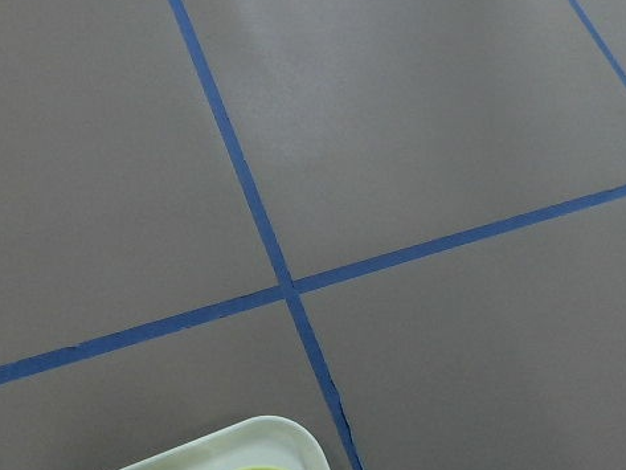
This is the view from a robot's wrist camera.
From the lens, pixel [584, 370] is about 43.5 centimetres away.
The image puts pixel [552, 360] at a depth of 43.1 centimetres.
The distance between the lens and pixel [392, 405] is 38.4 centimetres.
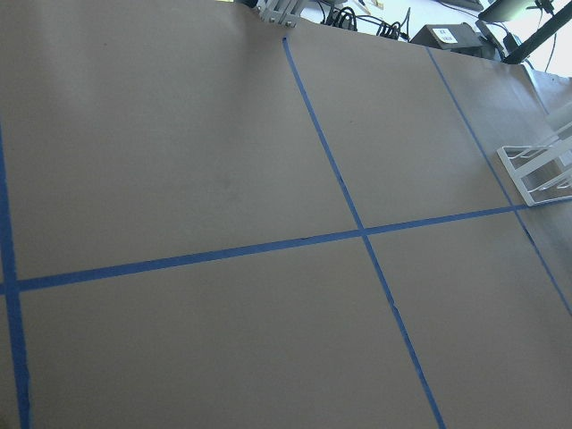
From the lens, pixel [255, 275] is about 45.4 centimetres away.
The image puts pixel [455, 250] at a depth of 64.1 centimetres.
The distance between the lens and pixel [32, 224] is 37.0 centimetres.
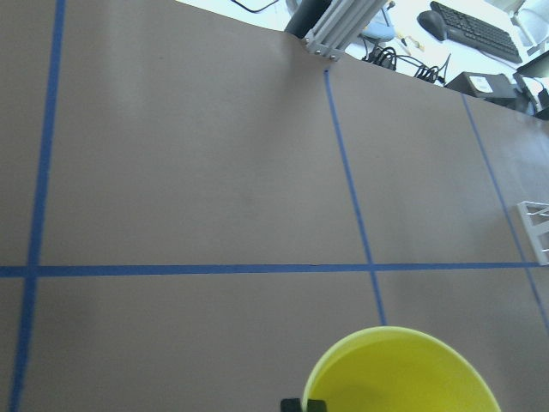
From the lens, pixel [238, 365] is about 40.3 centimetres away.
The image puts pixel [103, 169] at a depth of 41.6 centimetres.
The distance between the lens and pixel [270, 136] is 55.3 centimetres.
